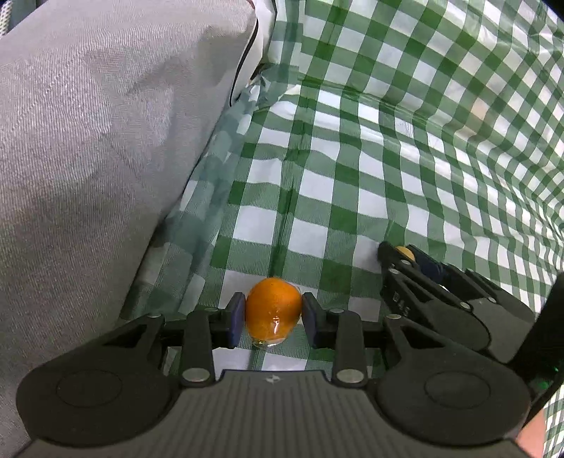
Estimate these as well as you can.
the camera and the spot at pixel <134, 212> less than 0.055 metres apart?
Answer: no
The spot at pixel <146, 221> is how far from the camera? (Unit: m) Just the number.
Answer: 0.140
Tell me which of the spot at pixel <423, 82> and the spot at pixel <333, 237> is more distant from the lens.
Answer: spot at pixel <423, 82>
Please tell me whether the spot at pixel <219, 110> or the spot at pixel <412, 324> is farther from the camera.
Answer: spot at pixel <219, 110>
